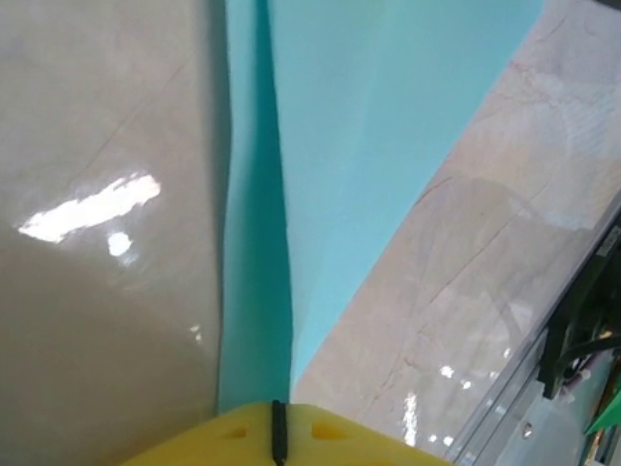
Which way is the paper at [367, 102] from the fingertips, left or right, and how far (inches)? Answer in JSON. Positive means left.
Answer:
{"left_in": -0.6}
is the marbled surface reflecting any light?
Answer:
yes, there are bright glare spots on it.
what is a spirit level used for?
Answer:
it's used to check whether a surface is perfectly horizontal or vertical.
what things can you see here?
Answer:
a folded teal sheet, a shiny marbled surface, yellow gripper tips, a metal edge and some dark clutter
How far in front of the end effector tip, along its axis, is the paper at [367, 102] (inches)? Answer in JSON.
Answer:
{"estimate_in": 1.3}
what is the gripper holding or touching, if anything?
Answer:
it looks to be at the end of the folded teal sheet
